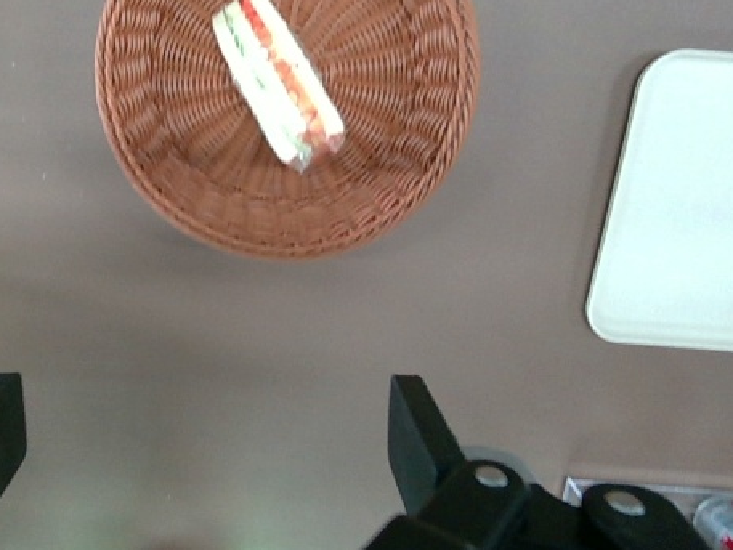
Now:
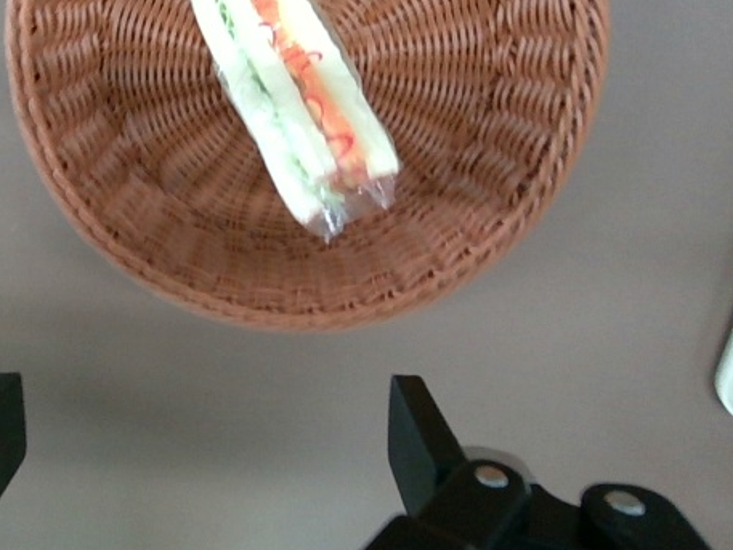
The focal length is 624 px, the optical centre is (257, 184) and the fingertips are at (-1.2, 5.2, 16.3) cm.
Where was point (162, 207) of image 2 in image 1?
[190, 176]
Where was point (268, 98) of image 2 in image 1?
[265, 91]
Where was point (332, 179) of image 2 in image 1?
[303, 136]
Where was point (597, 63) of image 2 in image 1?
[474, 75]
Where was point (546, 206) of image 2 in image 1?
[447, 170]
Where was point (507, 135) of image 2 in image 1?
[423, 125]
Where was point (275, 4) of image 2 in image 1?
[269, 35]
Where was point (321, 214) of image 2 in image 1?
[297, 156]
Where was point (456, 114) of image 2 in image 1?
[390, 112]
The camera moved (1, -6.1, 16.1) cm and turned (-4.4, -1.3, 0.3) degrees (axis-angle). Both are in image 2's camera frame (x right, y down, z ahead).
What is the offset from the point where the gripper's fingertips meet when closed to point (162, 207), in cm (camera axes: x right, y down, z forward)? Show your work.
In image 1: (190, 176)
Lens distortion: small
Without the rotation = (190, 176) rotated by (4.4, 1.3, -0.3) degrees = (204, 128)
Disparity in y = 128 - 207 = -79 px
Pixels from centre = 128 - 184 = -56 px
Depth = (focal length * move down - pixels from centre * move ahead) / disparity = (624 * (-6.1) - (-56) * 16.1) / (-79) = (-3806.4 - (-901.6)) / (-79) = -2904.8 / (-79) = 36.8 cm
Right of the camera = (x - centre x) * depth / focal length = (162 - 257) * 36.8 / 624 = -5.6 cm
Down from the camera = (y - centre y) * depth / focal length = (207 - 184) * 36.8 / 624 = 1.4 cm
From the fingertips = (right, down, depth) - fingertips = (-5.6, 1.4, 36.8) - (-1.2, 5.2, 16.3) = (-4.4, -3.8, 20.5) cm
Between the fingers? no
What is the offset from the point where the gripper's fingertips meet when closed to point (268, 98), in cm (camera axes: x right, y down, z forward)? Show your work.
In image 1: (265, 91)
Lens distortion: small
Without the rotation = (265, 91) rotated by (4.4, 1.3, -0.3) degrees = (279, 41)
Disparity in y = 41 - 98 = -57 px
Pixels from centre = 41 - 184 = -143 px
Depth = (focal length * move down - pixels from centre * move ahead) / disparity = (624 * (-6.1) - (-143) * 16.1) / (-57) = (-3806.4 - (-2302.3)) / (-57) = -1504.1 / (-57) = 26.4 cm
Right of the camera = (x - centre x) * depth / focal length = (268 - 257) * 26.4 / 624 = 0.5 cm
Down from the camera = (y - centre y) * depth / focal length = (98 - 184) * 26.4 / 624 = -3.6 cm
From the fingertips = (right, down, depth) - fingertips = (0.5, -3.6, 26.4) - (-1.2, 5.2, 16.3) = (1.7, -8.8, 10.1) cm
Between the fingers? no
